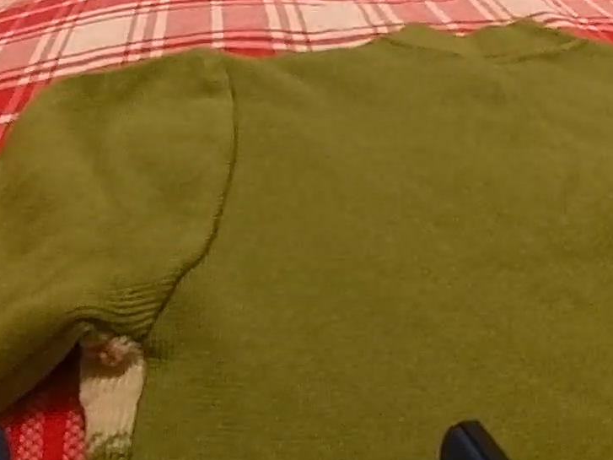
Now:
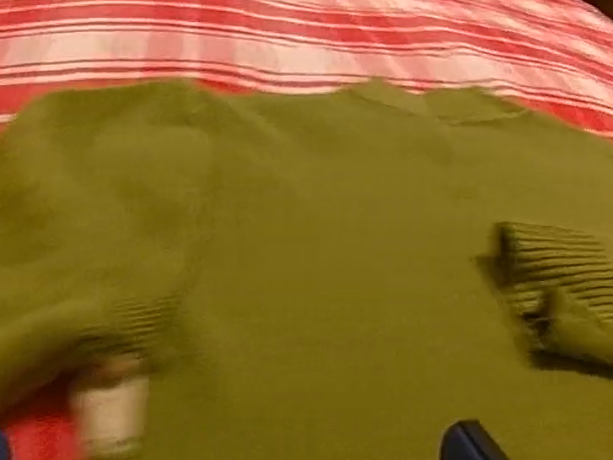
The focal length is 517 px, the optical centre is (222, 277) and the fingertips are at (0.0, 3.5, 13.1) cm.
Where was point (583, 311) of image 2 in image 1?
out of view
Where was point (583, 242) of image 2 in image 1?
out of view
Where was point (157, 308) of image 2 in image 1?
[162, 286]
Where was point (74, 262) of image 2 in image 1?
[75, 246]
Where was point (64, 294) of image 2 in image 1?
[66, 280]
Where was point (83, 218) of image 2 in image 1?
[91, 201]
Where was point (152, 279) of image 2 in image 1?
[159, 257]
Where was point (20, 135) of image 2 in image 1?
[33, 125]
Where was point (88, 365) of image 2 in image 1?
[91, 353]
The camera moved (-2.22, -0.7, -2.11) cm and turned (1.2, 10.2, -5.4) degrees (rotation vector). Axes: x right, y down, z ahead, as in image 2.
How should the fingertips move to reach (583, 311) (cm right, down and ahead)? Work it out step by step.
Same point in image 1: out of view, so can't triangulate
Depth ≈ 17.3 cm
Right of the camera ≈ 14.8 cm
Down from the camera ≈ 1.4 cm
From the fingertips = (right, down, depth) − fingertips = (14.8, 1.4, 17.3) − (0.0, 3.5, 13.1) = (14.8, -2.1, 4.2) cm
Would the fingertips close on that exact spot? no
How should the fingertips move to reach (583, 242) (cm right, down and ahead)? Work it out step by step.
Same point in image 1: out of view, so can't triangulate
Depth ≈ 20.1 cm
Right of the camera ≈ 17.2 cm
Down from the camera ≈ -1.6 cm
From the fingertips = (right, down, depth) − fingertips = (17.2, -1.6, 20.1) − (0.0, 3.5, 13.1) = (17.2, -5.1, 7.0) cm
Would the fingertips close on that exact spot? no
